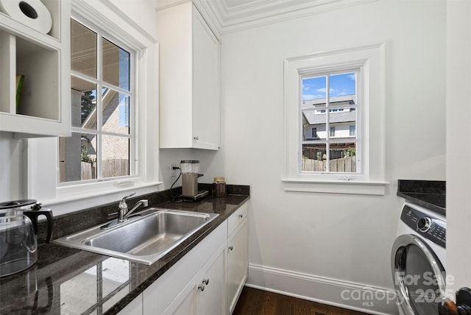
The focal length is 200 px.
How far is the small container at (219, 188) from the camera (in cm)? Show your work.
Edges: (219, 176), (219, 197)
Real size ≈ 20.7 cm
Size in the image = 197 − 176 = 21 px
Distance = focal length × real size / size in the image = 200 × 20.7 / 21 = 197.1 cm
